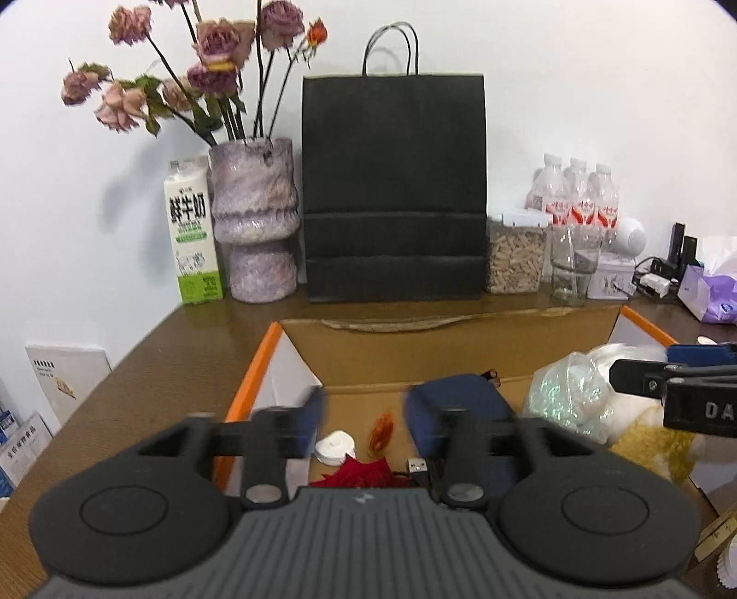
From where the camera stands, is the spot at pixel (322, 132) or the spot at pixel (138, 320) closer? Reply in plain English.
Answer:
The spot at pixel (322, 132) is in front.
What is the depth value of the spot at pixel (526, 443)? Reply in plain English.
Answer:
Its depth is about 7.5 centimeters.
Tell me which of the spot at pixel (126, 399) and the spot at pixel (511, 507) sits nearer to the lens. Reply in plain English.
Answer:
That would be the spot at pixel (511, 507).
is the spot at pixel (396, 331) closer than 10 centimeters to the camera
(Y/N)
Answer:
N
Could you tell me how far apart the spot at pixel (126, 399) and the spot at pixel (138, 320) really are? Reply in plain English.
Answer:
Estimated: 45.1 centimeters.
